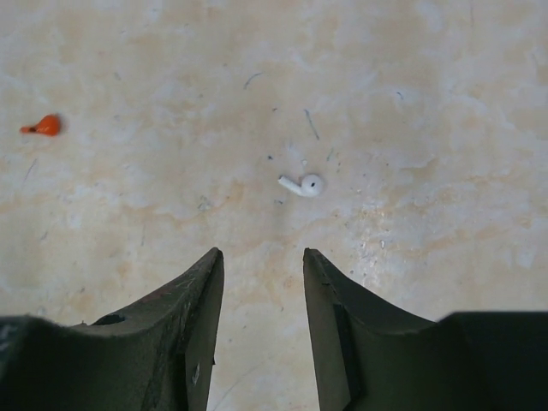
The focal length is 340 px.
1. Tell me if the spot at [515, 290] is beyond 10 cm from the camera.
yes
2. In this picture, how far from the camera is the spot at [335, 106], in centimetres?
That's 24.4 cm.
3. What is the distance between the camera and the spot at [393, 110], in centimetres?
24.1 cm or so.
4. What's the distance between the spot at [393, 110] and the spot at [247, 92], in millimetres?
~107 mm
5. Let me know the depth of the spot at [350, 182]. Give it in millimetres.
Maybe 249 mm.
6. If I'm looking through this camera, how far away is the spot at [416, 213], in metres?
0.248 m from the camera.
